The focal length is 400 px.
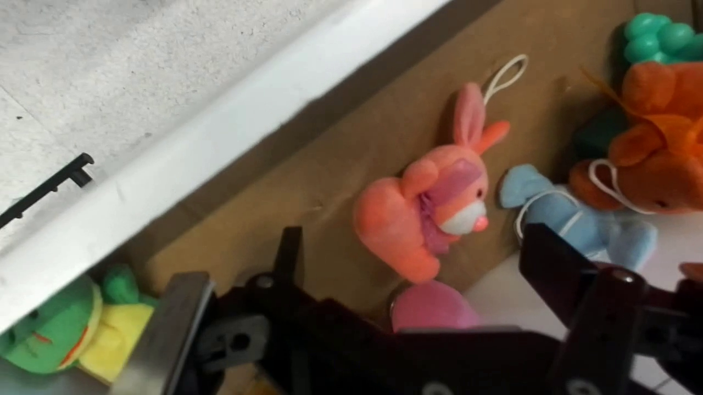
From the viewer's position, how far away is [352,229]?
185mm

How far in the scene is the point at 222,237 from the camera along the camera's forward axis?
0.169 metres

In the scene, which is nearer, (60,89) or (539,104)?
(539,104)

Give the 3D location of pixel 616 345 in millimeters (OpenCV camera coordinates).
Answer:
(54, 30, 81)

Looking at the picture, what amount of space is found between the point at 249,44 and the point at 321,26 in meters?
0.565

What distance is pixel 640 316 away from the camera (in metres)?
0.092

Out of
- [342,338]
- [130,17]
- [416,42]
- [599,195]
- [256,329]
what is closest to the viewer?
[342,338]

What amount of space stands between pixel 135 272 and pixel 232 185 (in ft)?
0.176

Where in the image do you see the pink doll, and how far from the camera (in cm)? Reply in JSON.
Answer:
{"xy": [407, 214], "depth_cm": 16.3}

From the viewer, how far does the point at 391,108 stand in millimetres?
167

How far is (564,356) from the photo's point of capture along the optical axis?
0.076 metres

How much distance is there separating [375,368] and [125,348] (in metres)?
0.127

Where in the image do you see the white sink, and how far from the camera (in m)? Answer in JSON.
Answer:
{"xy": [236, 132], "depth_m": 0.089}

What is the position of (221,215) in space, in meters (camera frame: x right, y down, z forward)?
(-0.053, 0.007, 0.165)

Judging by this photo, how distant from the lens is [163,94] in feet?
1.977

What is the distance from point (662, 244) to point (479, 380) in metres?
0.135

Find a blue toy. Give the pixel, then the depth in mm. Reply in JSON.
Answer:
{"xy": [581, 219], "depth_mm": 183}

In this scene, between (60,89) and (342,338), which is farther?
(60,89)

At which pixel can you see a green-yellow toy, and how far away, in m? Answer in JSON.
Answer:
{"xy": [82, 323], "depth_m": 0.141}

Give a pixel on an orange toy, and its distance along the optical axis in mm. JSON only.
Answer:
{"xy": [665, 137], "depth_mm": 150}

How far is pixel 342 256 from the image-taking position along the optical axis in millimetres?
190

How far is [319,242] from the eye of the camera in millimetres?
183
